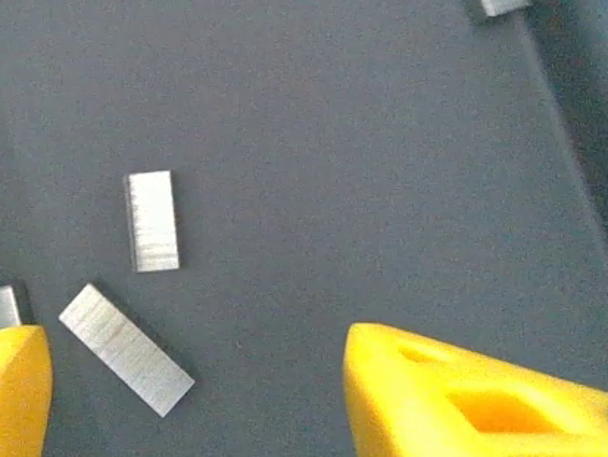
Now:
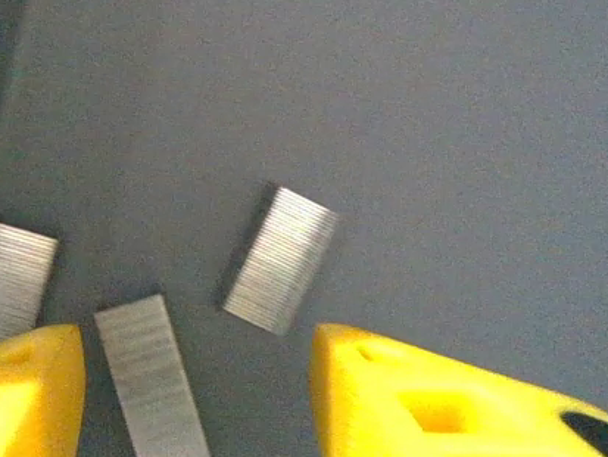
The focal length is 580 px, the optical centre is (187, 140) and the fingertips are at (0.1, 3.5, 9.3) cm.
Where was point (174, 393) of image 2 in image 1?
[135, 339]
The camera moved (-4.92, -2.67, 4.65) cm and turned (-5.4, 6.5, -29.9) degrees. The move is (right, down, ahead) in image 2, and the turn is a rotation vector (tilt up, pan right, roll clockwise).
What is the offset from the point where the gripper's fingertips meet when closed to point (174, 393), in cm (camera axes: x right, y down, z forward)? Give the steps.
Match in image 1: (135, 339)
Lens distortion: small
Without the rotation = (135, 339) rotated by (5.4, -6.5, 29.9) degrees = (-7, 217)
Parallax in x = -7 - 174 = -181 px
Pixels from centre = -7 - 187 = -194 px
Depth = (focal length * move right - pixels from centre * move ahead) / parallax = (580 * (-4.92) - (-194) * 4.65) / (-181) = (-2853.6 - (-902.1)) / (-181) = -1951.5 / (-181) = 10.8 cm
Right of the camera = (x - centre x) * depth / focal length = (174 - 187) * 10.8 / 580 = -0.2 cm
Down from the camera = (y - centre y) * depth / focal length = (393 - 140) * 10.8 / 580 = 4.7 cm
From the fingertips = (right, down, depth) - fingertips = (-0.2, 4.7, 10.8) - (0.1, 3.5, 9.3) = (-0.3, 1.2, 1.5) cm
Between the fingers? maybe
